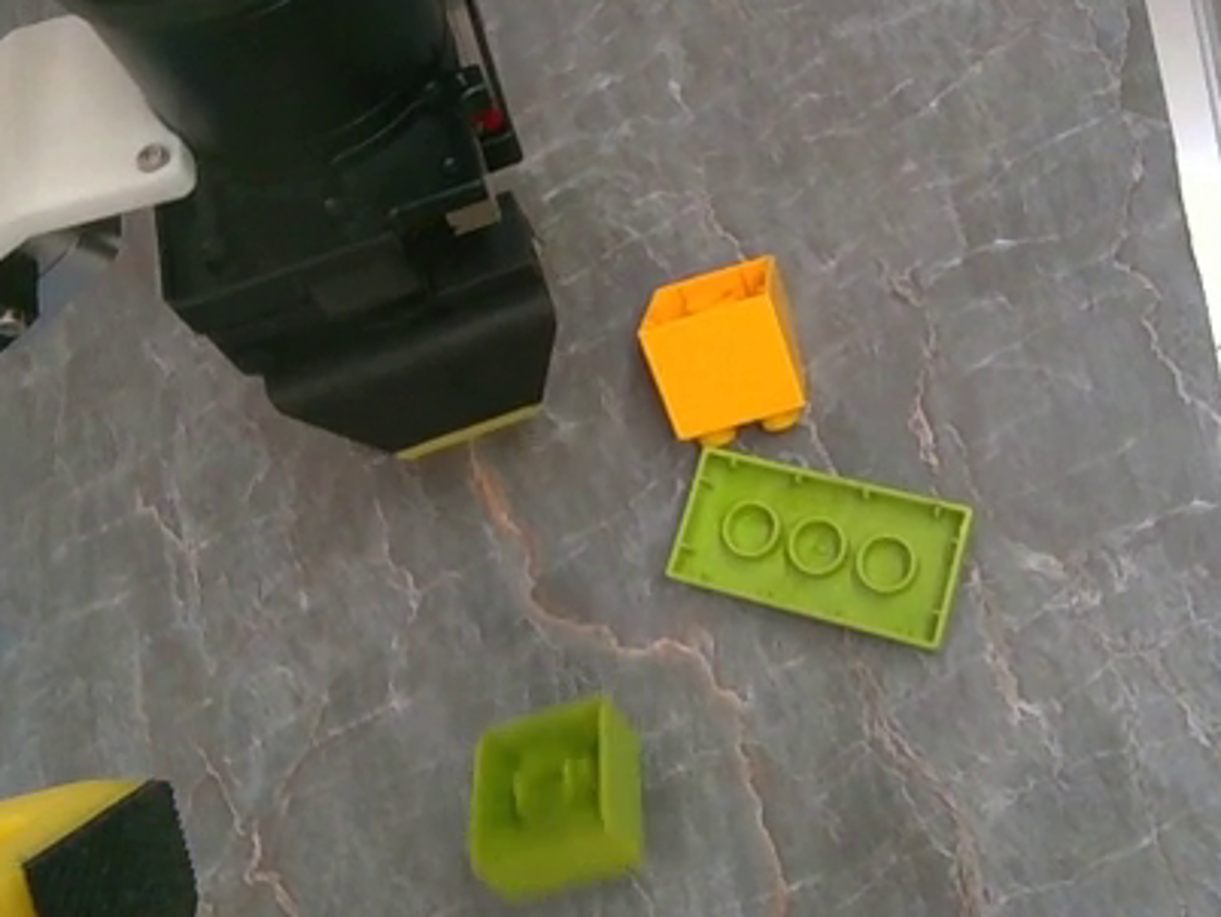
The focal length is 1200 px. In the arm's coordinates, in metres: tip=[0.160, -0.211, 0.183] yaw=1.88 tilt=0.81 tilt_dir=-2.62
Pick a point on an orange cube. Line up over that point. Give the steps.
Orange cube: pixel (724, 350)
Going straight down, the gripper lands at: (957, 818)
Offset right in the image ~ -0.044 m
Offset up in the image ~ 0.102 m
Image right, in the arm's axes = (cos(yaw), sin(yaw)) = (cos(1.88), sin(1.88)) = (-0.304, 0.953)
Image up, in the arm's axes = (-sin(yaw), cos(yaw)) = (-0.953, -0.304)
Move = offset right * image right + offset up * image up = -0.044 * (-0.304, 0.953) + 0.102 * (-0.953, -0.304) = (-0.084, -0.073) m
Goal = tip + move = (0.160, -0.211) + (-0.084, -0.073) = (0.076, -0.284) m
Distance to move = sqrt((-0.084)**2 + (-0.073)**2) = 0.111 m
Already lined up (within 0.02 m)? 0.111 >= 0.02, so no
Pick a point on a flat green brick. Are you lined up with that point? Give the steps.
Flat green brick: pixel (821, 548)
Going straight down, the gripper lands at: (957, 818)
Offset right in the image ~ -0.025 m
Offset up in the image ~ 0.059 m
Image right, in the arm's axes = (cos(yaw), sin(yaw)) = (cos(1.88), sin(1.88)) = (-0.304, 0.953)
Image up, in the arm's axes = (-sin(yaw), cos(yaw)) = (-0.953, -0.304)
Move = offset right * image right + offset up * image up = -0.025 * (-0.304, 0.953) + 0.059 * (-0.953, -0.304) = (-0.049, -0.042) m
Goal = tip + move = (0.160, -0.211) + (-0.049, -0.042) = (0.111, -0.253) m
Distance to move = sqrt((-0.049)**2 + (-0.042)**2) = 0.065 m
Lined up (within 0.02 m)? 0.065 >= 0.02, so no
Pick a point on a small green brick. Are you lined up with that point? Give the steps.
Small green brick: pixel (554, 794)
Going straight down, the gripper lands at: (957, 818)
Offset right in the image ~ -0.082 m
Offset up in the image ~ 0.005 m
Image right, in the arm's axes = (cos(yaw), sin(yaw)) = (cos(1.88), sin(1.88)) = (-0.304, 0.953)
Image up, in the arm's axes = (-sin(yaw), cos(yaw)) = (-0.953, -0.304)
Move = offset right * image right + offset up * image up = -0.082 * (-0.304, 0.953) + 0.005 * (-0.953, -0.304) = (0.020, -0.080) m
Goal = tip + move = (0.160, -0.211) + (0.020, -0.080) = (0.180, -0.291) m
Distance to move = sqrt(0.020**2 + (-0.080)**2) = 0.082 m
Lined up (within 0.02 m)? 0.082 >= 0.02, so no
